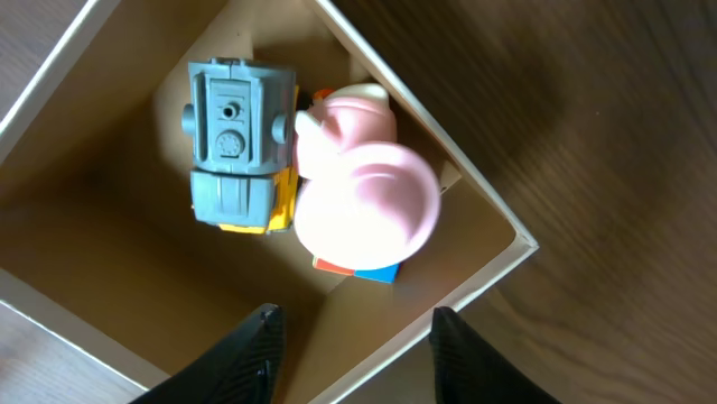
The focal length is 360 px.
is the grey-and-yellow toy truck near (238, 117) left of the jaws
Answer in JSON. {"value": true}
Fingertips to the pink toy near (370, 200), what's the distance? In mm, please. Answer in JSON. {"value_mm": 73}
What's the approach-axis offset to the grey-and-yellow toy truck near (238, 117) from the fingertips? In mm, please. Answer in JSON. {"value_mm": 90}
